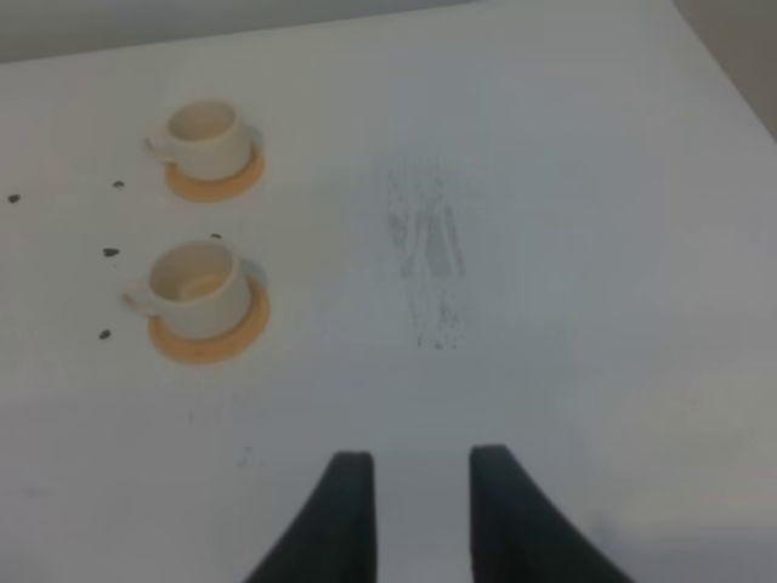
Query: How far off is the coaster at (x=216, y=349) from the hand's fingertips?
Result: 0.318 m
